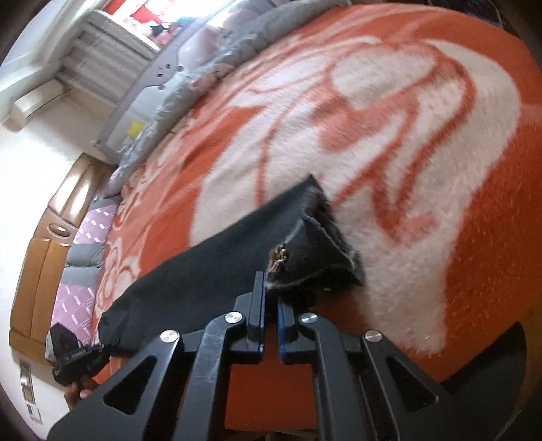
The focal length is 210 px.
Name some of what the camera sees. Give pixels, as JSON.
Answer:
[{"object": "wooden headboard", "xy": [40, 251]}, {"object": "small metal button", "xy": [276, 257]}, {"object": "pants", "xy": [210, 267]}]

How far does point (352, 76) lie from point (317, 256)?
283 mm

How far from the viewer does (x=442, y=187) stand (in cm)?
11.2

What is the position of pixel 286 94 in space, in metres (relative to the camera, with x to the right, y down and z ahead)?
(0.031, -0.233, 0.325)

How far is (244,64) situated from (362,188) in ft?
2.75

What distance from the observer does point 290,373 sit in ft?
0.42

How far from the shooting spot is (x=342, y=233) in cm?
15.5

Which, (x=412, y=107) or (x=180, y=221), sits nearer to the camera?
(x=412, y=107)

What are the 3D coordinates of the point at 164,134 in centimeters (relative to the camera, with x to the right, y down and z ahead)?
(-53.3, -45.4, 90.1)

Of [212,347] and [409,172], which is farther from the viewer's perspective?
[409,172]

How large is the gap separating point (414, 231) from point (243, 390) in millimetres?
188

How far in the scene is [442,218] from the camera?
10.5 centimetres

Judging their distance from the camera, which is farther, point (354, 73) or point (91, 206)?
point (91, 206)

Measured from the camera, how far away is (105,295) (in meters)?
0.59

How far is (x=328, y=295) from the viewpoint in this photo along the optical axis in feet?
0.45

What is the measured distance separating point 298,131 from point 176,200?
11.16 inches

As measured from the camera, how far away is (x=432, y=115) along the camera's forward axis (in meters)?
0.13

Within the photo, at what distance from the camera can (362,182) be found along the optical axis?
0.524 ft
